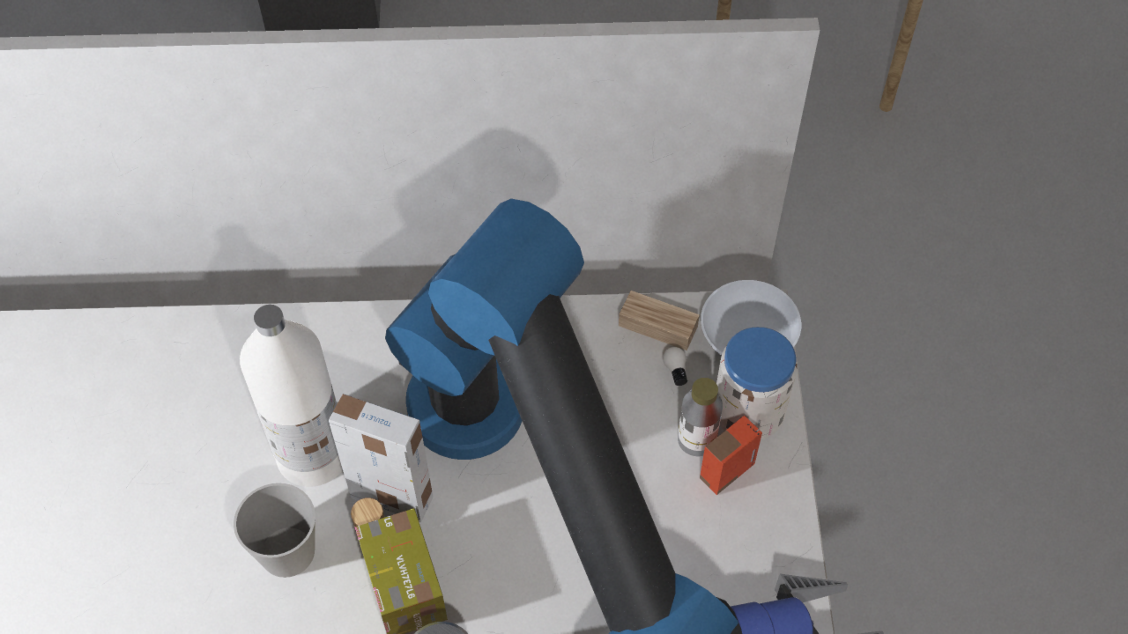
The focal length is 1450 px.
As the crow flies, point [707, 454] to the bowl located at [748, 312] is 0.8 ft.
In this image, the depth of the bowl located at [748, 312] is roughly 6.1 ft.
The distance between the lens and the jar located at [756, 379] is 5.4 ft.
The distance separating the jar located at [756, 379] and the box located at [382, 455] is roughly 1.4 ft.
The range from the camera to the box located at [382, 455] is 5.2 ft.
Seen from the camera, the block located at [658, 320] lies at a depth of 6.0 ft.
